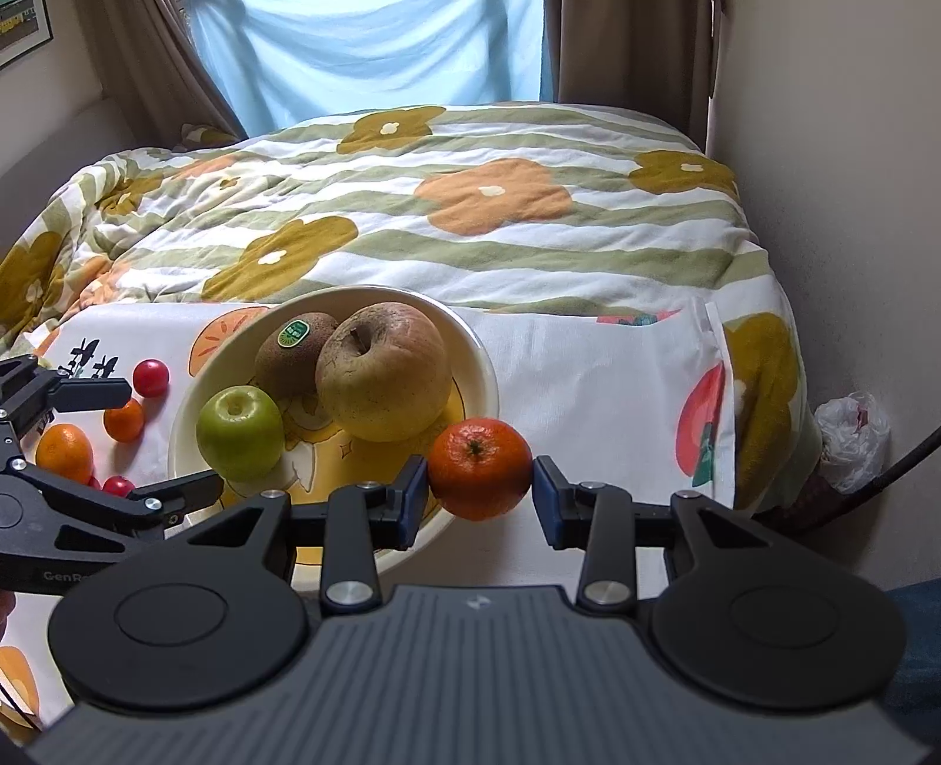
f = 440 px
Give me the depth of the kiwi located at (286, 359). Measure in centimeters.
24.6 cm.
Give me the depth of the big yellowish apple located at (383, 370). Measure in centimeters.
19.8 cm.
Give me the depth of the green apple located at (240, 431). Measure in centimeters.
19.5 cm.
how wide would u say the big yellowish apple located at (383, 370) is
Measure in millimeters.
67 mm.
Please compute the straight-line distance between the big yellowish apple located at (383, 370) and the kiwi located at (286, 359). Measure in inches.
3.4 in.
